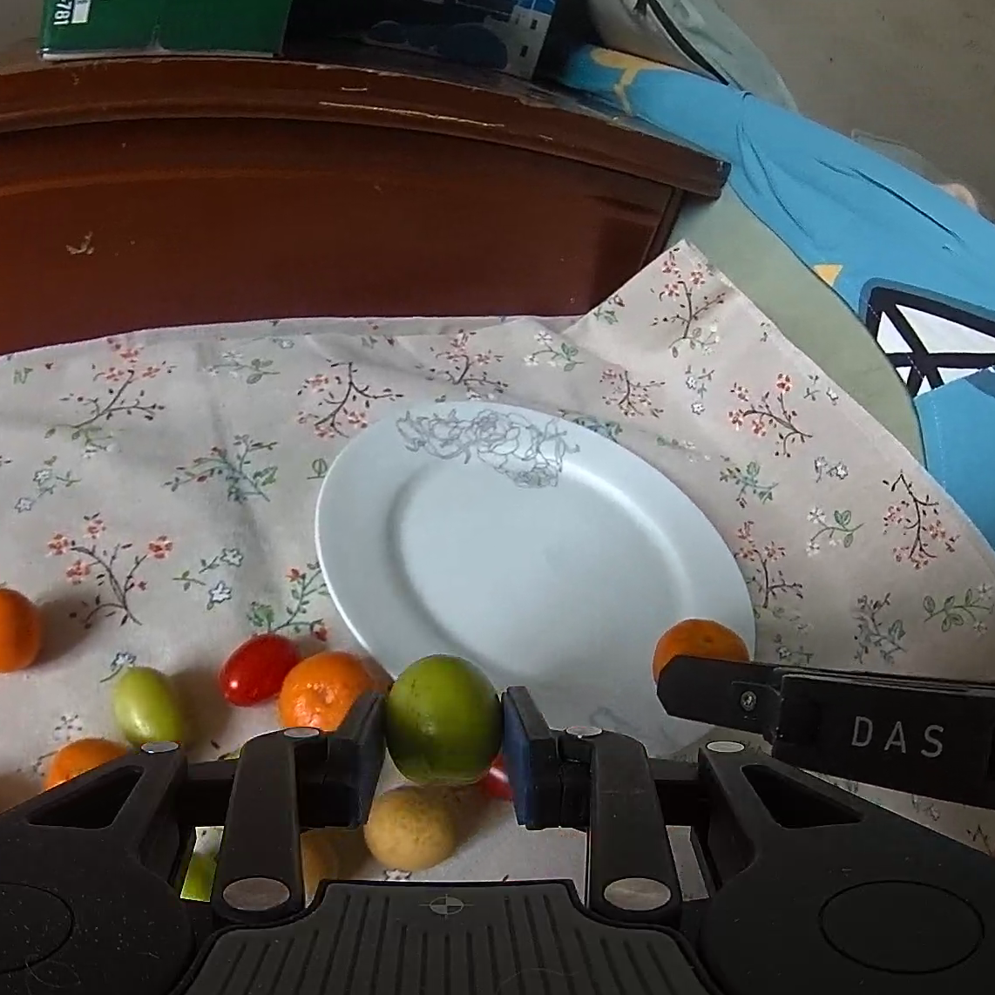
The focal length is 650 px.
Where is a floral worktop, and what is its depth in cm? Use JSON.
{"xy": [11, 434], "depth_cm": 26.4}
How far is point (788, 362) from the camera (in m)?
0.346
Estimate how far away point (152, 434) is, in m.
0.288
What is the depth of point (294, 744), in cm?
10.2
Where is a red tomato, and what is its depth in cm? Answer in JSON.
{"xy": [259, 668], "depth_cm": 20.7}
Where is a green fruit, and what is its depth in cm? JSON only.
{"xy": [443, 719], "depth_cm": 13.7}
